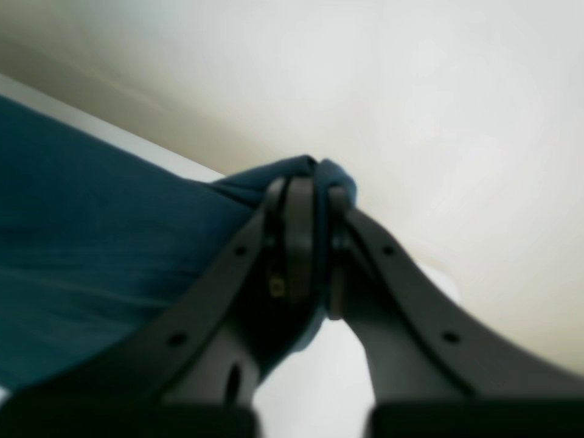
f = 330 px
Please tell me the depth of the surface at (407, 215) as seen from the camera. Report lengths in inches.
24.7in
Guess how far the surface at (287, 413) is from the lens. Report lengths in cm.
45.8cm
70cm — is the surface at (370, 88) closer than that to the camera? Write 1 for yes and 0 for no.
1
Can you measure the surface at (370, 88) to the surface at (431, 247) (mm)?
379mm
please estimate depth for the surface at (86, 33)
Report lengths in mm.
516mm
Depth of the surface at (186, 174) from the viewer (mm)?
578mm
